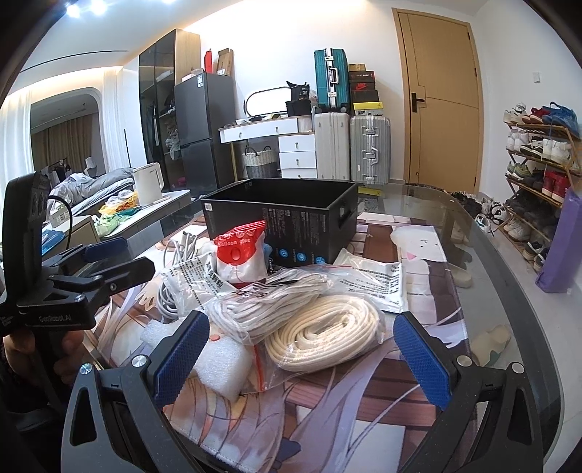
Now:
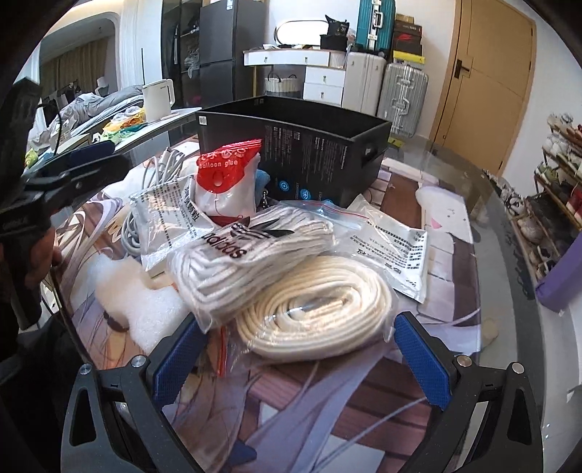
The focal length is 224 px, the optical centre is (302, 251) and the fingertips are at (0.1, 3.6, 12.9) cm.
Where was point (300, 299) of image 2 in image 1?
[312, 327]
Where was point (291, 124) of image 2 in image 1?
[281, 205]
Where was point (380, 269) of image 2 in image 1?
[367, 297]
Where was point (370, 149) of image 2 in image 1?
[344, 211]
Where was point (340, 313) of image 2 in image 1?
[342, 330]
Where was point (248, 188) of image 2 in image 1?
[260, 259]
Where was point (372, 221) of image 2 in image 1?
[356, 266]
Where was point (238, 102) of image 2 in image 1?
[232, 188]
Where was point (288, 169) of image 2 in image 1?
[284, 239]
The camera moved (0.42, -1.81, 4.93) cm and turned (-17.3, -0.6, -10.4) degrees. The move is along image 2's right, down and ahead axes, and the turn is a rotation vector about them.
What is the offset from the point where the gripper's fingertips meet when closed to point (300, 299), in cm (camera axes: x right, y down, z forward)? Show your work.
In image 1: (312, 327)
Lens distortion: too large to triangulate
Depth ≈ 11.6 cm
Right of the camera = (x - centre x) · depth / focal length = (300 - 302) · 11.6 / 224 = -0.1 cm
Down from the camera = (y - centre y) · depth / focal length = (299 - 251) · 11.6 / 224 = 2.5 cm
Offset = (right, down, depth) - fingertips = (-0.1, 2.5, 11.6) - (0.1, 3.6, 12.9) = (-0.2, -1.1, -1.3) cm
Between the fingers? maybe
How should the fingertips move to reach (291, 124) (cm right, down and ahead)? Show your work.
In image 1: (281, 205)
Lens distortion: too large to triangulate
Depth ≈ 14.3 cm
Right of the camera ≈ -0.8 cm
Down from the camera ≈ -9.2 cm
Offset = (right, down, depth) - fingertips = (-0.8, -9.2, 14.3) - (0.1, 3.6, 12.9) = (-0.9, -12.8, 1.4) cm
Between the fingers? no
